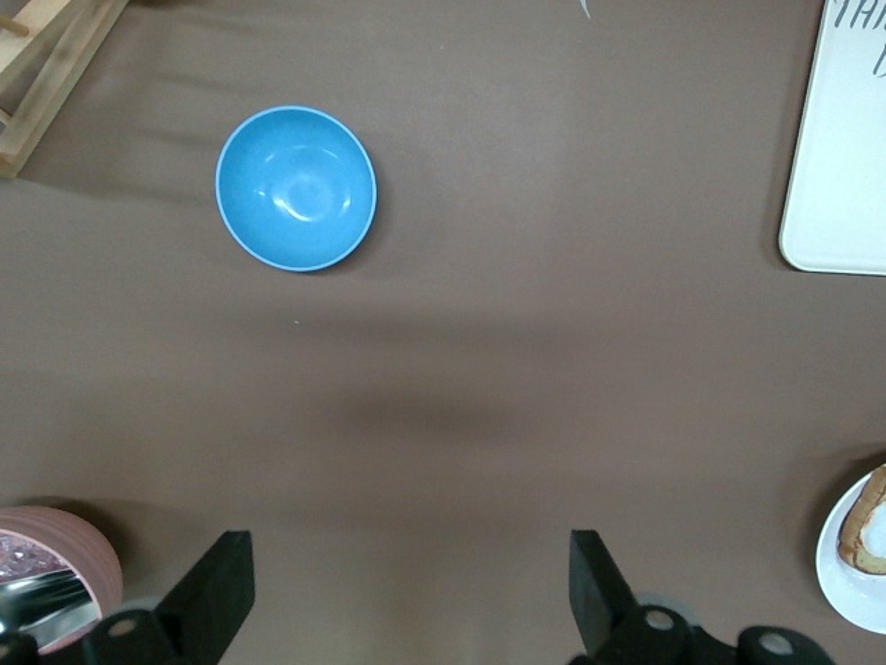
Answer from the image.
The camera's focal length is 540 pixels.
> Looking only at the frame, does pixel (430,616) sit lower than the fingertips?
yes
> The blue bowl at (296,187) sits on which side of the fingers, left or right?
left
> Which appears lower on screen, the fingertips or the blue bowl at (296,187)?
the fingertips
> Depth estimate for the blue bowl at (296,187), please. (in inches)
19.4 in
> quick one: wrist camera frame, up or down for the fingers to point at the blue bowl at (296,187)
up
